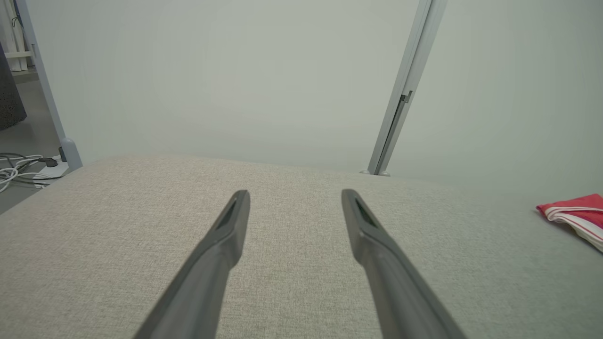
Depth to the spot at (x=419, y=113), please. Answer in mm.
669 millimeters.
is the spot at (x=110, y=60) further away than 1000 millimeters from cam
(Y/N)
N.
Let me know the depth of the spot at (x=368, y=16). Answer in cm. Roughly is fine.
55 centimeters.
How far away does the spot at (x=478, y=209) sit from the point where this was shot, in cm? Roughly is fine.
37 centimeters.
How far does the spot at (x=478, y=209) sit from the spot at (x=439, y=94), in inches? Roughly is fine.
15 inches.
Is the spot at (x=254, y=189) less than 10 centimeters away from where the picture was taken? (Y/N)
N.
